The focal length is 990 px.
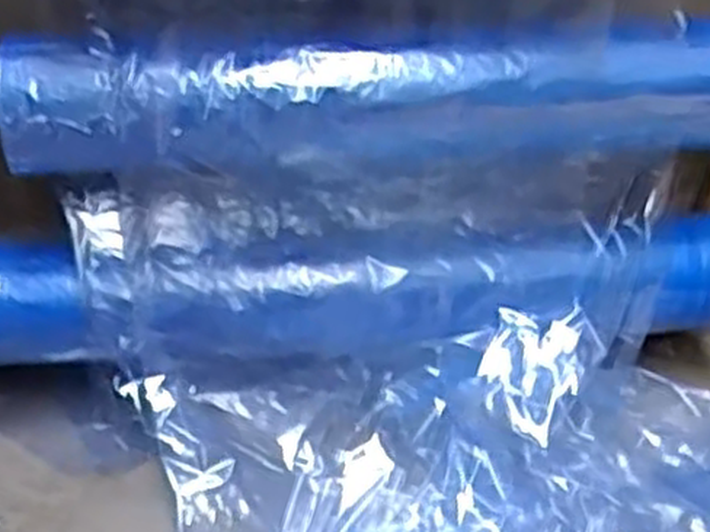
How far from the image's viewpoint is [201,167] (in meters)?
1.610

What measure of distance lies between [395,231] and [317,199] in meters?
0.151

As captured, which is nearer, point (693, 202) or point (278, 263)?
point (278, 263)

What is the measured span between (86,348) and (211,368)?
22.6 cm

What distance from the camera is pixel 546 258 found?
1.802m

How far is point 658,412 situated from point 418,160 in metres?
0.655

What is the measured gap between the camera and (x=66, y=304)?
1.745 metres

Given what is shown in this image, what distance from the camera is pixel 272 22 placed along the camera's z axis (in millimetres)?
1534

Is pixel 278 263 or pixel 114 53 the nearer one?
pixel 114 53

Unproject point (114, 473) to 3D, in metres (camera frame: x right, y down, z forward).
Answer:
(-0.427, 0.368, 1.740)

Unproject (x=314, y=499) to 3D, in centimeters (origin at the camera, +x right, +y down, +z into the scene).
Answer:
(-7.0, 40.6, 171.8)

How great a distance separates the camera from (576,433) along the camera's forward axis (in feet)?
5.742

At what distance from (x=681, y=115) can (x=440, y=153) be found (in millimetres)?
404

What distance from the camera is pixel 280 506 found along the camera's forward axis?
170.7cm

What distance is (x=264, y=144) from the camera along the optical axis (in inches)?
64.12

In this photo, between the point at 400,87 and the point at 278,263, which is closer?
the point at 400,87

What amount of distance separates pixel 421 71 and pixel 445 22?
0.093 meters

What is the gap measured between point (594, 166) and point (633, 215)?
0.130 meters

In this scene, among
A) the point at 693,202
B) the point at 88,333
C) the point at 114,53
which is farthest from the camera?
the point at 693,202

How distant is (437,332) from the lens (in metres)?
1.803

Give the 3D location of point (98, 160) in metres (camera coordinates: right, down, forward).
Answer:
(-0.416, -0.171, 1.585)

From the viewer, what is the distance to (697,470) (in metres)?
1.664

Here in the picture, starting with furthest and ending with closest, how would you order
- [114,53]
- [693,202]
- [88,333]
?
[693,202] → [88,333] → [114,53]
